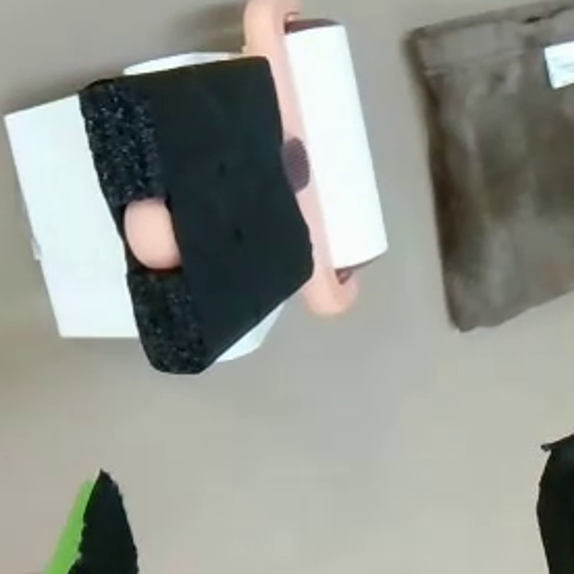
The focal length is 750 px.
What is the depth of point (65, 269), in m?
0.31
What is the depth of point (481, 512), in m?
0.43
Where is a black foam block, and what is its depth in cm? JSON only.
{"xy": [190, 138], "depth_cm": 19.6}
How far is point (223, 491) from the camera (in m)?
0.37
